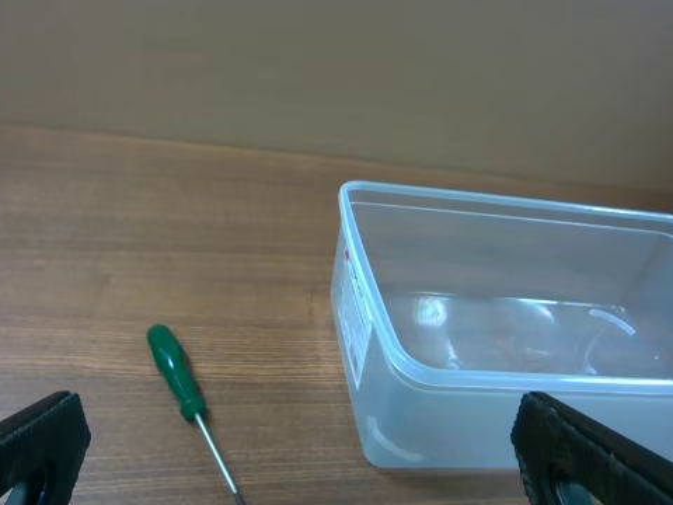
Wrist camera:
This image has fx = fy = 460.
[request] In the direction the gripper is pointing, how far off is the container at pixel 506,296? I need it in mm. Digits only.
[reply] 275
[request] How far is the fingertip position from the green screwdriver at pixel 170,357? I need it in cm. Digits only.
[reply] 21.1
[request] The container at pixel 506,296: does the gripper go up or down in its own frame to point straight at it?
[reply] down
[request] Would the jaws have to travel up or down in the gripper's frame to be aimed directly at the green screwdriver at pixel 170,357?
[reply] down
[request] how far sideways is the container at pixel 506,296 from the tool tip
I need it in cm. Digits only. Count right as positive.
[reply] +17.9
